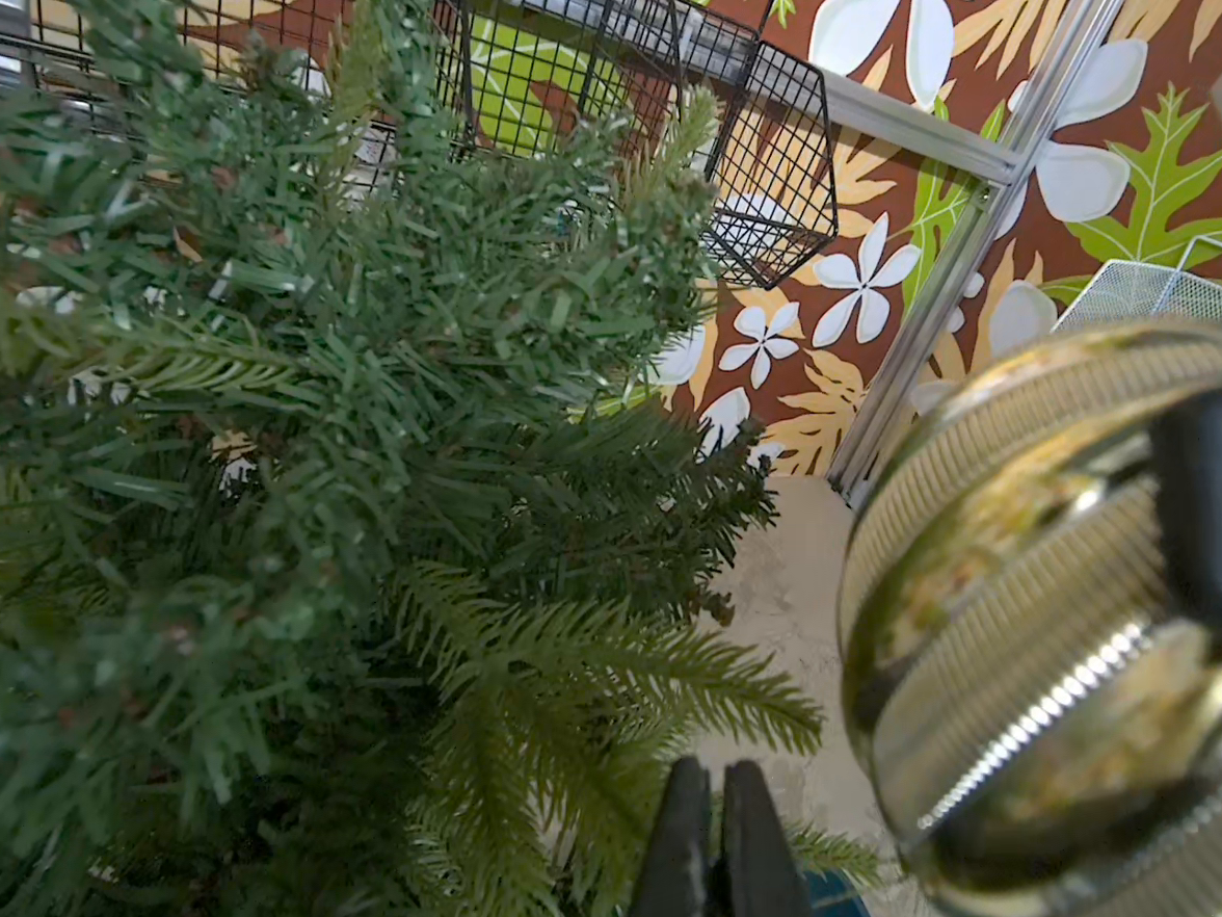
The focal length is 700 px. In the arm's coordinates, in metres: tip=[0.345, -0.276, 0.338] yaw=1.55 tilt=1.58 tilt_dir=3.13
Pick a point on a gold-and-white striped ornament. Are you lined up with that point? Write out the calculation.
Gold-and-white striped ornament: pixel (1069, 656)
Going straight down, the gripper lands at: (714, 802)
Gap right in the picture ≈ 0.011 m
Gap up in the picture ≈ -0.019 m (measured parallel to the ground, though from here the point appears above the landing spot)
Picture right, in the arm's axes = (cos(yaw), sin(yaw)) = (cos(1.55), sin(1.55)) = (0.021, 1.000)
Picture up, in the arm's axes = (-sin(yaw), cos(yaw)) = (-1.000, 0.021)
Move = gap right × picture right + gap up × picture up = 0.011 × (0.021, 1.000) + (-0.019) × (-1.000, 0.021) = (0.019, 0.011) m
Goal = tip + move = (0.345, -0.276) + (0.019, 0.011) = (0.364, -0.265) m
Distance to move = √(0.019² + 0.011²) = 0.022 m
Lined up (within 0.02 m)? 0.022 ≥ 0.02, so no
